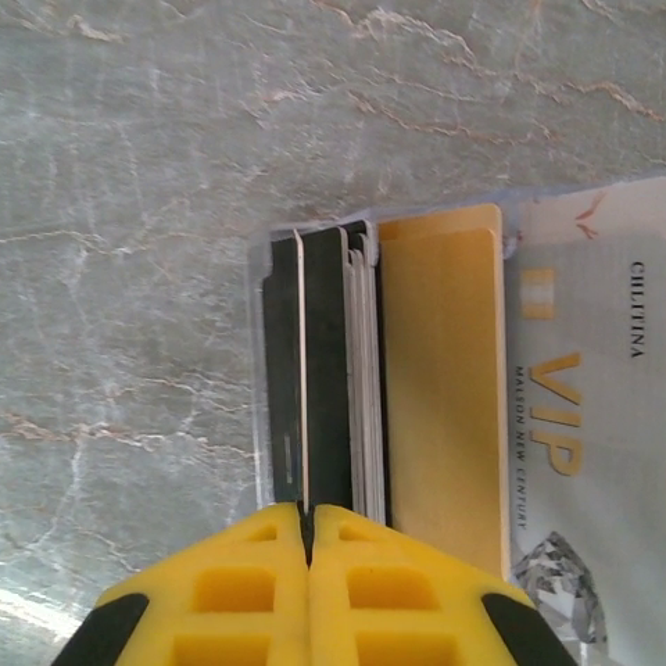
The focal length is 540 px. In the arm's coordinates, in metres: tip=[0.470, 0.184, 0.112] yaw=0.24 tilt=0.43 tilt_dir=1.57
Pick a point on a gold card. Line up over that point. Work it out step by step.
Gold card: at (453, 416)
Spot straight below the gripper: (296, 465)
Error right in the picture ≈ 0.036 m
Error up in the picture ≈ 0.013 m
Picture right, in the arm's axes = (cos(yaw), sin(yaw)) = (cos(0.24), sin(0.24)) = (0.971, 0.238)
Picture up, in the arm's axes = (-sin(yaw), cos(yaw)) = (-0.238, 0.971)
Move = error right × picture right + error up × picture up = 0.036 × (0.971, 0.238) + 0.013 × (-0.238, 0.971) = (0.032, 0.021) m
Goal = tip + move = (0.470, 0.184) + (0.032, 0.021) = (0.502, 0.205) m
Distance to move = √(0.032² + 0.021²) = 0.038 m
Already lined up (within 0.02 m)? 0.038 ≥ 0.02, so no
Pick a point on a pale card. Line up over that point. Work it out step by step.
Pale card: at (591, 389)
Spot straight below the gripper: (296, 465)
Error right in the picture ≈ 0.058 m
Error up in the picture ≈ 0.022 m
Picture right, in the arm's axes = (cos(yaw), sin(yaw)) = (cos(0.24), sin(0.24)) = (0.971, 0.238)
Picture up, in the arm's axes = (-sin(yaw), cos(yaw)) = (-0.238, 0.971)
Move = error right × picture right + error up × picture up = 0.058 × (0.971, 0.238) + 0.022 × (-0.238, 0.971) = (0.051, 0.035) m
Goal = tip + move = (0.470, 0.184) + (0.051, 0.035) = (0.521, 0.219) m
Distance to move = √(0.051² + 0.035²) = 0.062 m
Already lined up (within 0.02 m)? 0.062 ≥ 0.02, so no
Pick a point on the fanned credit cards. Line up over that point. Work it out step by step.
Fanned credit cards: at (446, 375)
Spot straight below the gripper: (296, 465)
Error right in the picture ≈ 0.034 m
Error up in the picture ≈ 0.022 m
Picture right, in the arm's axes = (cos(yaw), sin(yaw)) = (cos(0.24), sin(0.24)) = (0.971, 0.238)
Picture up, in the arm's axes = (-sin(yaw), cos(yaw)) = (-0.238, 0.971)
Move = error right × picture right + error up × picture up = 0.034 × (0.971, 0.238) + 0.022 × (-0.238, 0.971) = (0.028, 0.029) m
Goal = tip + move = (0.470, 0.184) + (0.028, 0.029) = (0.498, 0.213) m
Distance to move = √(0.028² + 0.029²) = 0.040 m
Already lined up (within 0.02 m)? 0.040 ≥ 0.02, so no
